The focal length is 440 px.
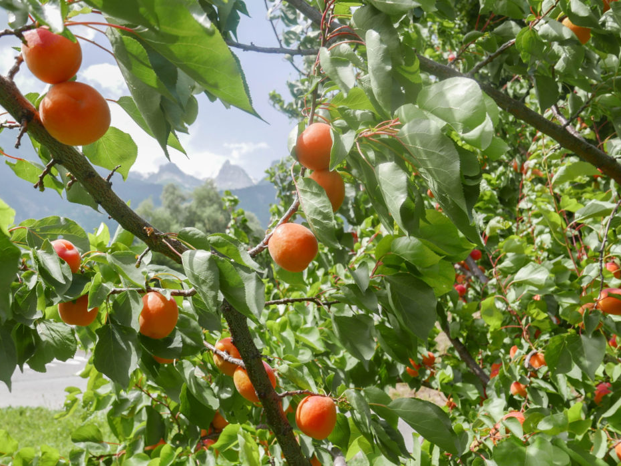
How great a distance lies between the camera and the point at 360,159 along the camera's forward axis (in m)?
0.51

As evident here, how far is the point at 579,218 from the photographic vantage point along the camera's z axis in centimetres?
118

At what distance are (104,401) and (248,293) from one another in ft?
2.77

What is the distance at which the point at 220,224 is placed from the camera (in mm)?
17325

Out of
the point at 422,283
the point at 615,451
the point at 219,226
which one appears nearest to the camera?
the point at 422,283

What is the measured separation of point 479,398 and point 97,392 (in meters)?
1.31

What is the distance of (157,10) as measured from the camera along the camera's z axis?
30 centimetres

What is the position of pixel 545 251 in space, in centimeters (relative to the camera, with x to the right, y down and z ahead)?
(93, 7, 172)

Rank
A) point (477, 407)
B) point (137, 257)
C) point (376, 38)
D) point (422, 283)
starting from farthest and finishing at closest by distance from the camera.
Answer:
point (477, 407)
point (137, 257)
point (422, 283)
point (376, 38)

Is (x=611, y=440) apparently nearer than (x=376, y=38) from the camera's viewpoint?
No

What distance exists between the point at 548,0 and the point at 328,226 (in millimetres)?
747

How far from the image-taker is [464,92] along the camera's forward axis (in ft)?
1.29

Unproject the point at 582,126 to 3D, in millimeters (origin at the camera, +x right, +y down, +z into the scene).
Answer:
(1406, -548, 2255)

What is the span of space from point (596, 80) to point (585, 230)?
1.25 meters

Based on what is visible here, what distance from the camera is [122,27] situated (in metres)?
0.33

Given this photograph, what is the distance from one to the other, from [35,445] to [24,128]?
4055 mm

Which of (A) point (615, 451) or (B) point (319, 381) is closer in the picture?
(B) point (319, 381)

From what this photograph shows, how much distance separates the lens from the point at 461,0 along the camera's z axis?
12.2ft

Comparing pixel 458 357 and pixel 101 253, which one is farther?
pixel 458 357

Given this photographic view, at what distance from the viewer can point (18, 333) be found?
651 mm

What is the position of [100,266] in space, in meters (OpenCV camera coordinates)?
(-0.29, 0.05, 0.61)

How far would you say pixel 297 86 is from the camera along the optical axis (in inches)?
90.2

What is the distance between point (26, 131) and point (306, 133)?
1.06 feet
